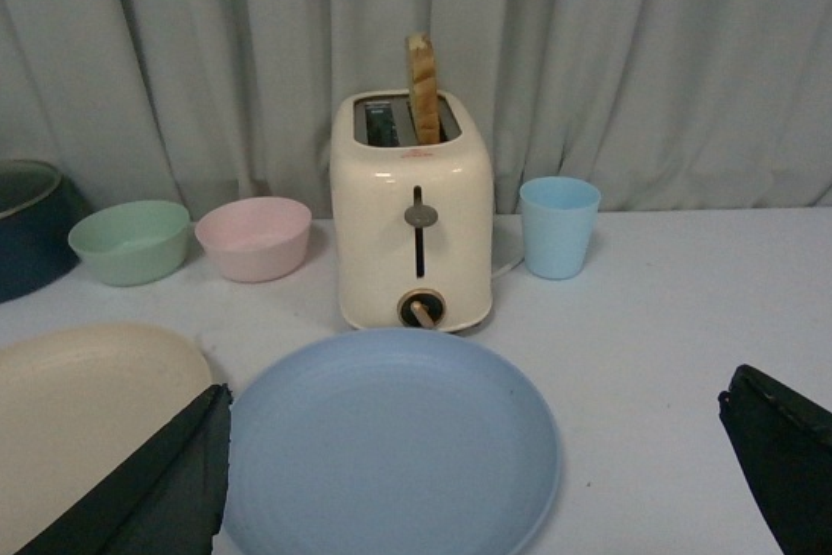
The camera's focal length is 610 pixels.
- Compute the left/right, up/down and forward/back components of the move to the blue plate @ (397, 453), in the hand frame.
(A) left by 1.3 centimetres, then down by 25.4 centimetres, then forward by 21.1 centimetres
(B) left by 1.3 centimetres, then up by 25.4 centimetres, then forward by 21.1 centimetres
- A
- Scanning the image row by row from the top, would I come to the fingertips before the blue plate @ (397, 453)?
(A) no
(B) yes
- B
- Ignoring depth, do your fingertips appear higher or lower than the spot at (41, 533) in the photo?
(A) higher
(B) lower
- A
